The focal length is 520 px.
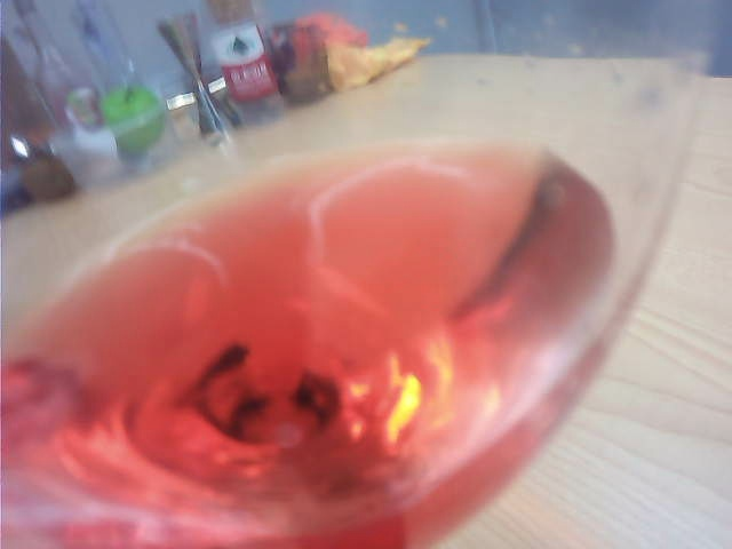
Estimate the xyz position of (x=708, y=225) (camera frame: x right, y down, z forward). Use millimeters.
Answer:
(195, -27, 303)

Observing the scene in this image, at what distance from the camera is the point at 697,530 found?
16.3 centimetres

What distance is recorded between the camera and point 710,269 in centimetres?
26.9

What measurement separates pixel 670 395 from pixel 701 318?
0.053 metres

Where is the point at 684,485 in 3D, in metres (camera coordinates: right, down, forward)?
(0.105, 0.072, 0.176)

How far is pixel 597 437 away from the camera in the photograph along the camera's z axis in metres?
0.201

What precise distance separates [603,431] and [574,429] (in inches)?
0.41

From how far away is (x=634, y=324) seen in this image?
24.8cm

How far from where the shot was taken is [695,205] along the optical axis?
32.5cm

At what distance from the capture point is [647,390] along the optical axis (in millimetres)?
213

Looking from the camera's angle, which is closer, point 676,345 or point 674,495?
point 674,495

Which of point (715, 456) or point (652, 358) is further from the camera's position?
point (652, 358)

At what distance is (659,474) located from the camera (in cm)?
18.2

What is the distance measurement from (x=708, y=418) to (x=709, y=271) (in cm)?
10.1

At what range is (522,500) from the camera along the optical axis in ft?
0.612

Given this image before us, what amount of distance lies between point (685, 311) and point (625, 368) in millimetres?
49

